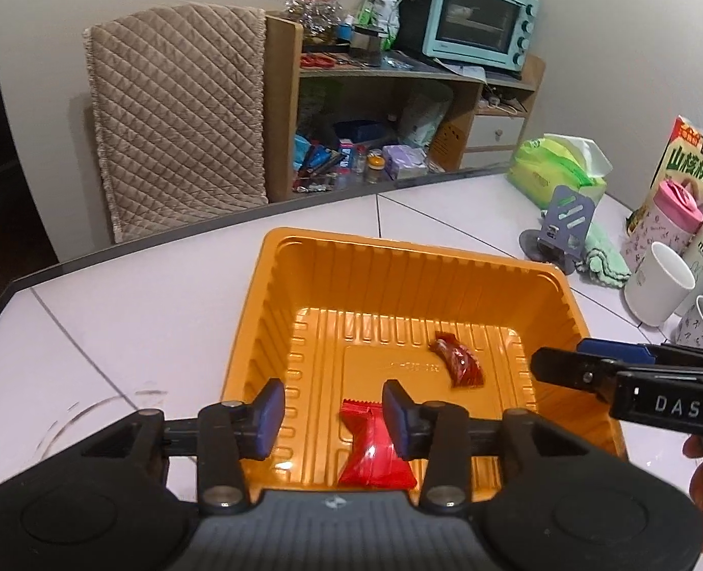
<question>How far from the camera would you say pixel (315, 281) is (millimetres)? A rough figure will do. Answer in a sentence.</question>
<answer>The distance between the lens and pixel (315, 281) is 325 millimetres.</answer>
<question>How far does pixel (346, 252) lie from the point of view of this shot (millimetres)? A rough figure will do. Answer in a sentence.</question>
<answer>The camera is separated from pixel (346, 252) by 311 millimetres.</answer>
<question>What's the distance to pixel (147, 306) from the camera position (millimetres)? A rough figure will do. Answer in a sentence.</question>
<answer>Along the camera's viewing axis, pixel (147, 306) is 314 millimetres out.</answer>
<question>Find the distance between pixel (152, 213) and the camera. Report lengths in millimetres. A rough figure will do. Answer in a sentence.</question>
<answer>The range from the camera to pixel (152, 213) is 904 millimetres.</answer>
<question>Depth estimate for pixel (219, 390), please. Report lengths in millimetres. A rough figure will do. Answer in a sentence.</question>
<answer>Pixel (219, 390) appears at a camera distance of 271 millimetres.</answer>
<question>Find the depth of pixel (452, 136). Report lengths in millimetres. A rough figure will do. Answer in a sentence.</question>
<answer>The picture puts pixel (452, 136) at a depth of 1136 millimetres.</answer>
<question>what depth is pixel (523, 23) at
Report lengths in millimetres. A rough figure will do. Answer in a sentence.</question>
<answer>The estimated depth of pixel (523, 23) from the camera is 937 millimetres.</answer>
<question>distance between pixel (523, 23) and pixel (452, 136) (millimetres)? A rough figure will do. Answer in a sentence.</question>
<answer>The estimated distance from pixel (452, 136) to pixel (523, 23) is 496 millimetres.</answer>
